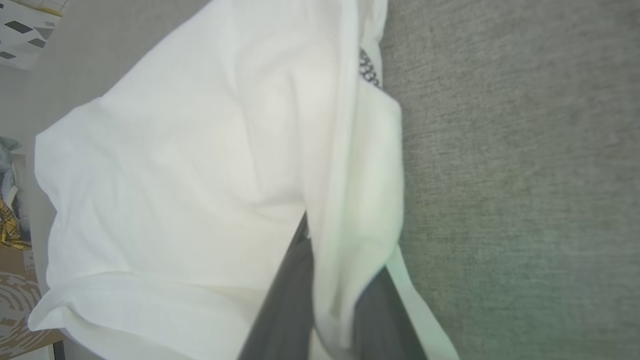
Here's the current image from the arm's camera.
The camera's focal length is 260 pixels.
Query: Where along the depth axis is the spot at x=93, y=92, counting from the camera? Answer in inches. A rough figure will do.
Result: 9 inches
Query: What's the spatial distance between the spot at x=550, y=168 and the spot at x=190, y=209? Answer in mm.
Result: 164 millimetres
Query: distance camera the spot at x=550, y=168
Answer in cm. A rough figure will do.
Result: 7 centimetres
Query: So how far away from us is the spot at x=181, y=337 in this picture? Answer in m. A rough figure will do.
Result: 0.15 metres
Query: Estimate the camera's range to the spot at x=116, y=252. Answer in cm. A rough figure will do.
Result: 18 centimetres
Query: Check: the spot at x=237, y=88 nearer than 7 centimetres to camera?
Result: No
